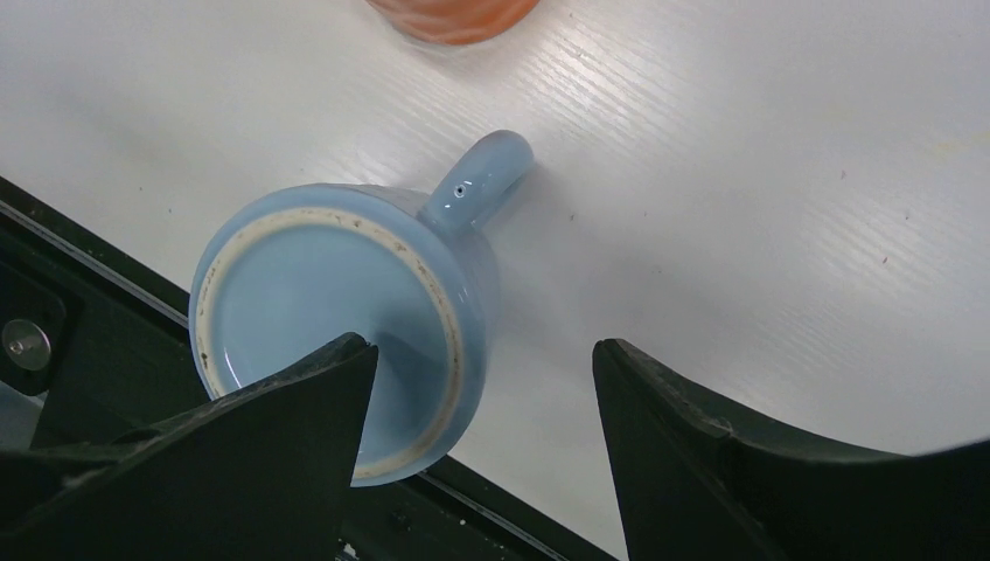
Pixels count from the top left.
Input: Is the mug at (335,260) on the gripper's right or left side?
Output: Left.
Input: Give me the depth of the mug at (335,260). Roughly is fine. Say it as you would aloud.
Output: Fifteen centimetres.
